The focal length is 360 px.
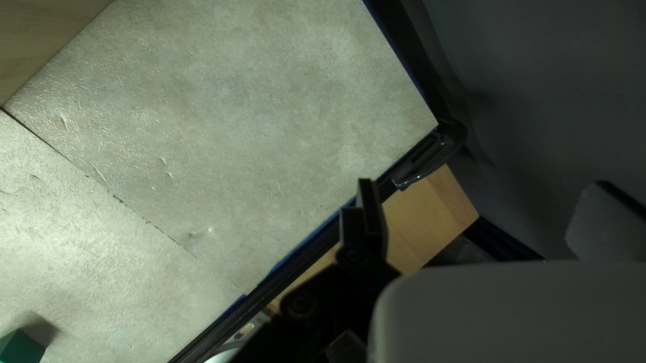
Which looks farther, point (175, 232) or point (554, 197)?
point (554, 197)

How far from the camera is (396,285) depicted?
0.08 m

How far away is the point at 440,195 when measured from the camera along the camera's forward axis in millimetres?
463

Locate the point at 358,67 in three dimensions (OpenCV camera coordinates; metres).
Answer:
(0.037, -0.120, 0.371)

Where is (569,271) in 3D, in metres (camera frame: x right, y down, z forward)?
(0.054, 0.019, 0.078)

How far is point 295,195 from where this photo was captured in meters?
0.40

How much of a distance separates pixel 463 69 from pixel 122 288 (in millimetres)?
460

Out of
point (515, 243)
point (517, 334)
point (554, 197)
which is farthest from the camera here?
point (515, 243)

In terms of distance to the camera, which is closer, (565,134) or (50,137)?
(50,137)

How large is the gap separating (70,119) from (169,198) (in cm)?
10.9

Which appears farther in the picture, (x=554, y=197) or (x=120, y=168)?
(x=554, y=197)

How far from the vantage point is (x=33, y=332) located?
0.37 metres

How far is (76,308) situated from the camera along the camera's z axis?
1.234ft

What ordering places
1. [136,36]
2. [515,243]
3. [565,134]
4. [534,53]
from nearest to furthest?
[136,36]
[534,53]
[565,134]
[515,243]

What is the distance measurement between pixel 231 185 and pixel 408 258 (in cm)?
25.9

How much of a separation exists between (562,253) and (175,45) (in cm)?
58.8

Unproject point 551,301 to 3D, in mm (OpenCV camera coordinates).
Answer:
(45, 23, 71)

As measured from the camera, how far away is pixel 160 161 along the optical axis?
348 mm

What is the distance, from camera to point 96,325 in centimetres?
38.9

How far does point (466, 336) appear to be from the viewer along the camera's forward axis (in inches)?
2.58

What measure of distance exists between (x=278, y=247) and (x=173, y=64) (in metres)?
0.22

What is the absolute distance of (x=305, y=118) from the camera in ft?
1.23

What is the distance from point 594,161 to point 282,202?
32.2cm
